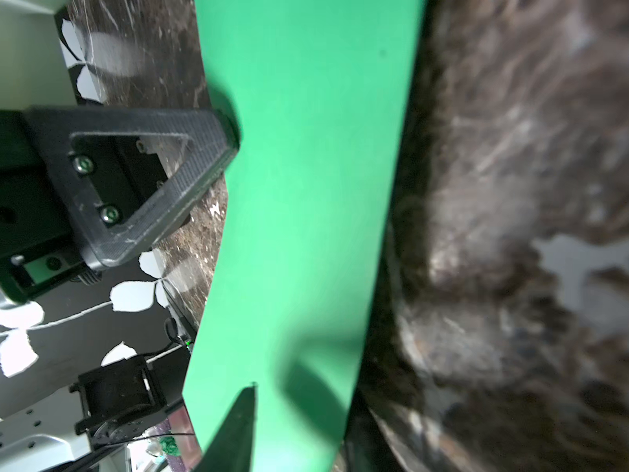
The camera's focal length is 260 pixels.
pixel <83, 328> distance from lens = 51.4 centimetres
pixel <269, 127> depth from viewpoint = 8.4 centimetres
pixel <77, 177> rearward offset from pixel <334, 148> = 3.2 centimetres
